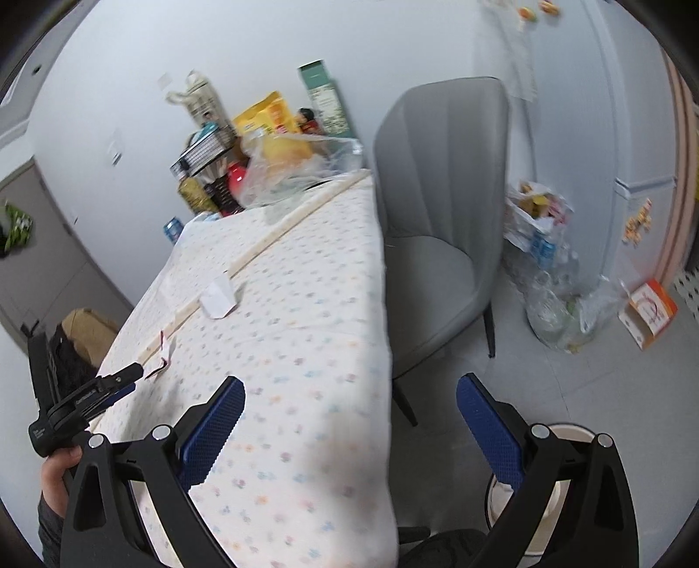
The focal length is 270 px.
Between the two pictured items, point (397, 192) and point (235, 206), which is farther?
point (235, 206)

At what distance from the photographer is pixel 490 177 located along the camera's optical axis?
1.322 feet

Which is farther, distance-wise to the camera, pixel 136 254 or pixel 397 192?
pixel 136 254

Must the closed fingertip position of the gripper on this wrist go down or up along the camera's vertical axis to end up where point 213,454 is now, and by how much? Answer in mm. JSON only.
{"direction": "down", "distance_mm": 18}

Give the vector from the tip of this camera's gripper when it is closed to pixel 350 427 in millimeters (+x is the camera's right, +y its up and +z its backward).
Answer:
(0, -52, -44)

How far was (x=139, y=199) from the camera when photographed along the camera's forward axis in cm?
100.5

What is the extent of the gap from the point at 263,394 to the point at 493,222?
48.6cm

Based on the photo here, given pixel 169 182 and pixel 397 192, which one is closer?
pixel 397 192

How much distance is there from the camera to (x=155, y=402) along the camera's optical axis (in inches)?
10.63

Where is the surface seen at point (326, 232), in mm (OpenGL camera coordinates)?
(-34, 101, -393)

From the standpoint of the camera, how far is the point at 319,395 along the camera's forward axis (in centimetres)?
19.9

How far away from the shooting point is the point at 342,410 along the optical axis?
183 millimetres

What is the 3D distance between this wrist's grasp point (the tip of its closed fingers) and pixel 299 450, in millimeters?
91

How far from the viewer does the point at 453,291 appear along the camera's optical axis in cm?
60.7

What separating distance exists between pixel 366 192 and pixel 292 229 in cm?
15.0

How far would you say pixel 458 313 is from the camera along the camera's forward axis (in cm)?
56.1

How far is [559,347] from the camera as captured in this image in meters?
0.748

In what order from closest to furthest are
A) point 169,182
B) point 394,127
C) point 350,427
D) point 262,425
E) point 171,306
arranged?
point 350,427 → point 262,425 → point 171,306 → point 394,127 → point 169,182

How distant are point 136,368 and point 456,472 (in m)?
0.854

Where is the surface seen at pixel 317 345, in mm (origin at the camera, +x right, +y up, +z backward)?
(-28, -41, -237)

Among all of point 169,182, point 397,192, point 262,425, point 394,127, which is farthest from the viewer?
point 169,182

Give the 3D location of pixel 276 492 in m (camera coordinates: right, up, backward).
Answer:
(-0.052, -0.136, -0.150)

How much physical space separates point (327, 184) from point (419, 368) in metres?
0.751

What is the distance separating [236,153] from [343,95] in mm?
450

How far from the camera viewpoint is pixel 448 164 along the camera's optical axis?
597mm

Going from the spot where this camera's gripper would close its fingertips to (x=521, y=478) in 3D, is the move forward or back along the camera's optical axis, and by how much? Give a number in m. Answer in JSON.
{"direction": "back", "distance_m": 0.077}

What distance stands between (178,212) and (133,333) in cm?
86.3
